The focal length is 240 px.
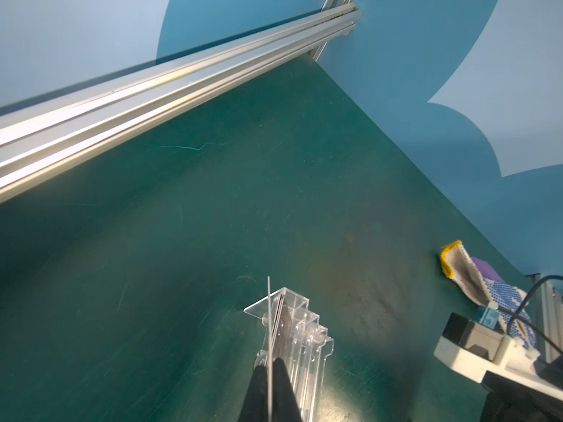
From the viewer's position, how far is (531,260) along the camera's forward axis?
1.943 feet

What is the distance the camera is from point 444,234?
494 millimetres

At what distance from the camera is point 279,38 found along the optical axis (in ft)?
1.174

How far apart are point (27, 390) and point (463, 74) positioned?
723 millimetres

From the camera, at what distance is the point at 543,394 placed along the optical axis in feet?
0.664

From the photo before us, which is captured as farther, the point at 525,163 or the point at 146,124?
the point at 525,163

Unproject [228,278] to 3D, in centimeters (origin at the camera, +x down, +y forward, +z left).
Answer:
(7.1, 26.0, 5.9)

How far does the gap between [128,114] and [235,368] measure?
23.2cm

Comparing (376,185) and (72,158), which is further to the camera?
(376,185)

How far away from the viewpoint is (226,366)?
219 millimetres

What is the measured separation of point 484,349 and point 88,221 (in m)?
0.381

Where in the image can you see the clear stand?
(304, 329)

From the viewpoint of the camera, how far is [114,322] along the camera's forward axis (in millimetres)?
196

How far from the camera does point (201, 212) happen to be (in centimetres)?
28.1

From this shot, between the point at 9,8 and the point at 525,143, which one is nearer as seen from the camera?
the point at 9,8

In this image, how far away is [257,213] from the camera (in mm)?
315

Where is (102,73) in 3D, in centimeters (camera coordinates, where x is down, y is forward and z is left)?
(-11.7, 22.5, 16.5)

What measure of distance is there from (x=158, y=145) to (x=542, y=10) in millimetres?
593
